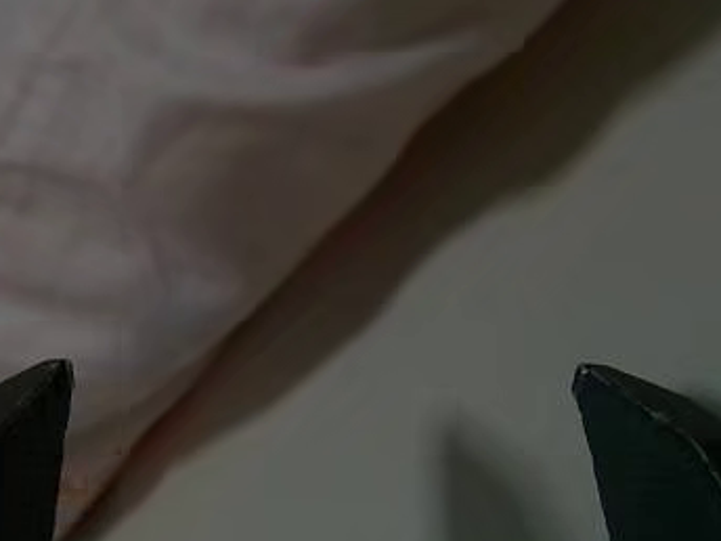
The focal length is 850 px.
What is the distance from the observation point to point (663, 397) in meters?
0.10

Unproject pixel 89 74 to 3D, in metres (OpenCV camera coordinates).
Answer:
(-0.043, -0.031, 0.132)

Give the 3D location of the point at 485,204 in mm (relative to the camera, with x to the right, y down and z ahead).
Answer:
(24, -13, 174)

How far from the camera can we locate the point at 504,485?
6.20 inches

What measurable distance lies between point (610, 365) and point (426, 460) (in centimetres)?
4.8

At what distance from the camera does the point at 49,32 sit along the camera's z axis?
0.14 metres

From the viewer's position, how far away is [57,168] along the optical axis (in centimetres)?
13.9

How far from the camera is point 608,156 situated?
0.15 m

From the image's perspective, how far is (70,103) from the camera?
13.4 cm

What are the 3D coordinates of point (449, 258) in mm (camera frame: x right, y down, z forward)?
(18, -2, 178)

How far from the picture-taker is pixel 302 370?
206mm

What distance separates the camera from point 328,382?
199 millimetres

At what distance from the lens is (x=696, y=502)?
8.6 centimetres
